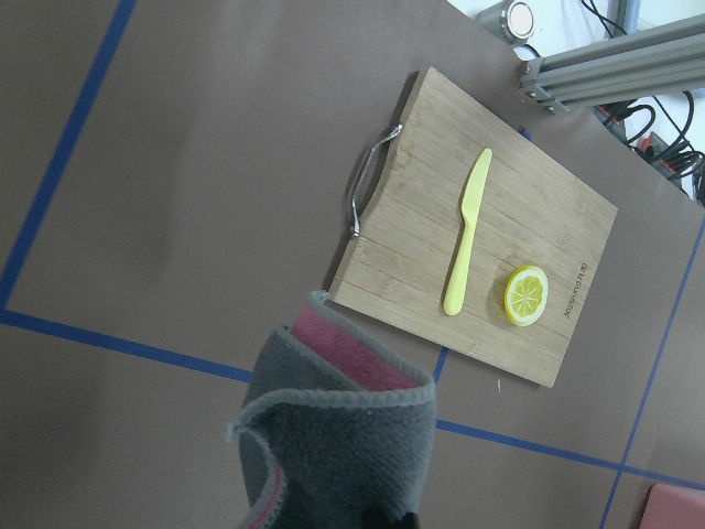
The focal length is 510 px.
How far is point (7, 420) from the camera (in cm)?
36.3
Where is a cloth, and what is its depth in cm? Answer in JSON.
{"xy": [334, 429], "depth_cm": 15.5}
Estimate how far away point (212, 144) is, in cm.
40.9
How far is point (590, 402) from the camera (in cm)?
68.8
